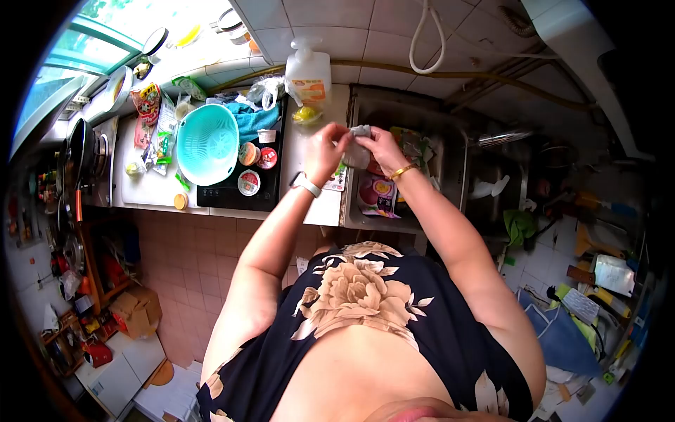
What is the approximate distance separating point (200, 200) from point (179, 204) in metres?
0.11

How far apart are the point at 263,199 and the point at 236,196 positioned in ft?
0.30

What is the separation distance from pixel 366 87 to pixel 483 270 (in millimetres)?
592

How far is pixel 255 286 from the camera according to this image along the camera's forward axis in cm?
31.6

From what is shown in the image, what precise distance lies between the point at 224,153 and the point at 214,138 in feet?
0.22

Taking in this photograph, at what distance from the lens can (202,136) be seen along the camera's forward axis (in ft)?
1.75

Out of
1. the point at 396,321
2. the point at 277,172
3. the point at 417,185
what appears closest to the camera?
the point at 396,321

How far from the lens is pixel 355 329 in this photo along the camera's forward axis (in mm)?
241

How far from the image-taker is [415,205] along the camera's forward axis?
39.9 cm

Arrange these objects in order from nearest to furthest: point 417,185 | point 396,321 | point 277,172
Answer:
point 396,321 → point 417,185 → point 277,172

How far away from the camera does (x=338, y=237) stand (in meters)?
1.34

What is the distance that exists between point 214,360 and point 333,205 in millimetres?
527

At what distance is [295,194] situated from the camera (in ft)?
1.30

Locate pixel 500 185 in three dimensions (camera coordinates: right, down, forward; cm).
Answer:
(54.9, -12.5, 55.6)

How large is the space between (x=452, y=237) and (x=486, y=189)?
1.344 ft

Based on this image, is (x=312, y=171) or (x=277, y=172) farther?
(x=277, y=172)

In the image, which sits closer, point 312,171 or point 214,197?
point 312,171

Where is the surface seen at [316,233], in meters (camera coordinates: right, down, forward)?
(-0.128, 0.068, 1.472)

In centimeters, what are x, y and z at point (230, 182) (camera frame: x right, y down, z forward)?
(-30.4, -11.8, 56.3)

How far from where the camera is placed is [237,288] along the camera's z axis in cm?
31.0

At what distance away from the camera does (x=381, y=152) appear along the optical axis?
0.41 metres

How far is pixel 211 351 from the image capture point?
8.04 inches
